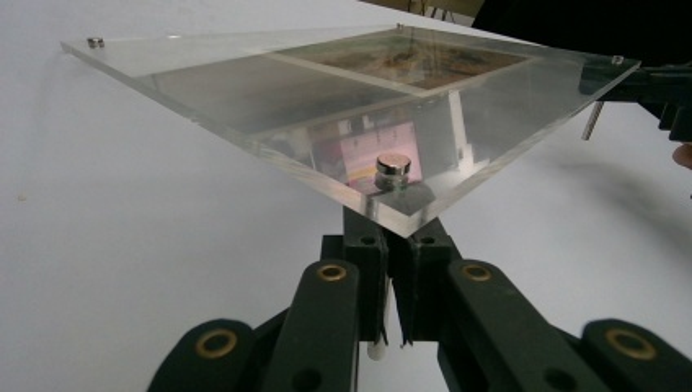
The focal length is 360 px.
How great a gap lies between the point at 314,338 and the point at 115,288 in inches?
4.47

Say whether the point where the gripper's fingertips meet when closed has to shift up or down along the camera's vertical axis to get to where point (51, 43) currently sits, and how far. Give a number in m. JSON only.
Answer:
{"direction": "up", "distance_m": 0.099}

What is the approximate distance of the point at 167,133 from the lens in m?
0.194

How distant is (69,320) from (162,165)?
81 millimetres

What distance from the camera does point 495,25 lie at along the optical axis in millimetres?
1317

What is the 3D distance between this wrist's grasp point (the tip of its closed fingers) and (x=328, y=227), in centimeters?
7.5

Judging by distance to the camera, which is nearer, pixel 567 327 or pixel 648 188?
pixel 567 327

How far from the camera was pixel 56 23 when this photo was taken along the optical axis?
0.224 m

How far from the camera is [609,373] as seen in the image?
5.4 centimetres

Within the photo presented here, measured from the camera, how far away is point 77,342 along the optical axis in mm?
118

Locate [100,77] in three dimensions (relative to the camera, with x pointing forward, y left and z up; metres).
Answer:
(0.205, 0.144, 0.069)

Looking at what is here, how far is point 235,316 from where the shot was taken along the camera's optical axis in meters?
0.141

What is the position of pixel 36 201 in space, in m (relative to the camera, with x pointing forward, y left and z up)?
(0.145, 0.128, -0.002)

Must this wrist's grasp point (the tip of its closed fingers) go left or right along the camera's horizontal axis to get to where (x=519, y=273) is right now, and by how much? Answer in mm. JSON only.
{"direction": "right", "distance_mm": 94}

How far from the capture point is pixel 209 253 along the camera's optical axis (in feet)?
0.507

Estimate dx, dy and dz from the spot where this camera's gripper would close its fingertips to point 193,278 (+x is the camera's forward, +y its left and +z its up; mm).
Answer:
(32, 72, -26)

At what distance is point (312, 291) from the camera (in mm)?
67

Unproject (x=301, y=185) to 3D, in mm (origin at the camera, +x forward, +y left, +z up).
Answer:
(200, 25, 6)

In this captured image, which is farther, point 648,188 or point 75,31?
point 648,188

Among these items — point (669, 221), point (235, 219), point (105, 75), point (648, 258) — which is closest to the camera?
point (235, 219)

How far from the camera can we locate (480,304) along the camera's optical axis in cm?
6.3

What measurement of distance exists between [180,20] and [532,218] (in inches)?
11.99

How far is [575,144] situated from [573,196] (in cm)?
10.3

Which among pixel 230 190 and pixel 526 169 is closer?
pixel 230 190

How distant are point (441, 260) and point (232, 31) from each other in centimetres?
28.2

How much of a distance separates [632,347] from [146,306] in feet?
0.472

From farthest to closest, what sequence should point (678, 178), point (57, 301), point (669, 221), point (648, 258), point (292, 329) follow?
1. point (678, 178)
2. point (669, 221)
3. point (648, 258)
4. point (57, 301)
5. point (292, 329)
